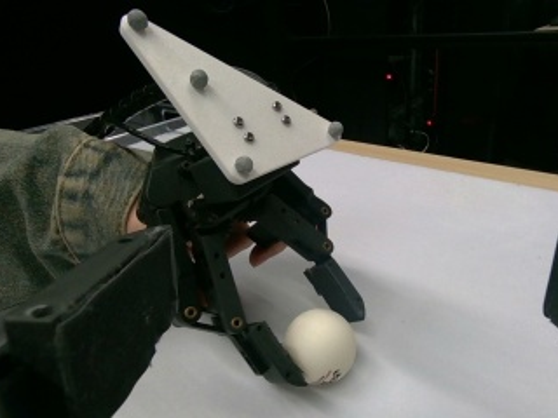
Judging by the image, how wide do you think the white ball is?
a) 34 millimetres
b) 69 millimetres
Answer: a
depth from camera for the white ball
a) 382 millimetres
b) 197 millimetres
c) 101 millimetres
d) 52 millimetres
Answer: b
